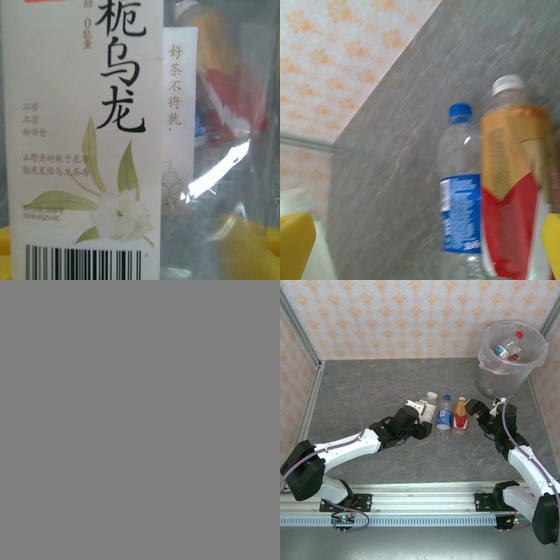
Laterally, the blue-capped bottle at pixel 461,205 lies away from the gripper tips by 34 mm to the right.
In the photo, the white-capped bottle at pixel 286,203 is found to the left of the gripper.
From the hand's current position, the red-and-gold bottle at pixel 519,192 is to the right.
